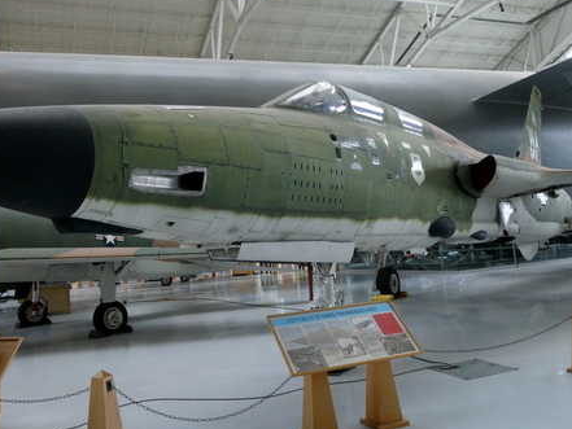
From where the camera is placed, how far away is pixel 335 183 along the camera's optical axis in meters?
4.28

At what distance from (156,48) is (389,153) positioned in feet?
67.7

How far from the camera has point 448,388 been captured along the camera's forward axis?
438 cm

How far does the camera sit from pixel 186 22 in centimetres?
2184

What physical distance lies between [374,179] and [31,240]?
7267 millimetres

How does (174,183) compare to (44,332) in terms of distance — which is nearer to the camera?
(174,183)

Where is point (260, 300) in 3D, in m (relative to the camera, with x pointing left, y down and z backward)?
(0.71, 2.29, -13.32)

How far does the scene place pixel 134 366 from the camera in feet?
19.7

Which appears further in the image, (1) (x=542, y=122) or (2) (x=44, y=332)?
(1) (x=542, y=122)

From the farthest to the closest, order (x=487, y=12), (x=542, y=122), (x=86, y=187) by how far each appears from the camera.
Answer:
(x=487, y=12) → (x=542, y=122) → (x=86, y=187)

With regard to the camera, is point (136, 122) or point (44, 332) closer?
point (136, 122)

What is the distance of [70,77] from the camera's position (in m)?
8.50

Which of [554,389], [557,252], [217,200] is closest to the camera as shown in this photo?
[217,200]

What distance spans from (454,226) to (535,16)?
2594 cm

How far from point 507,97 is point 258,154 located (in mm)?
9506

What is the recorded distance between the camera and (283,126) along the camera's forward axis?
13.5 ft

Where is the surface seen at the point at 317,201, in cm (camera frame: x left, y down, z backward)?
(-25, -11, -412)

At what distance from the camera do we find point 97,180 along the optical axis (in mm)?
2897

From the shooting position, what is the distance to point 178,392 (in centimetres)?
475

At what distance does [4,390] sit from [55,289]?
335 inches

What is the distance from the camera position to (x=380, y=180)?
4.80m

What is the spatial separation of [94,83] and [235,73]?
2.69 m

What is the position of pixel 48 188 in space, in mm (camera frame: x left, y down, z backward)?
(1346, -147, -2727)
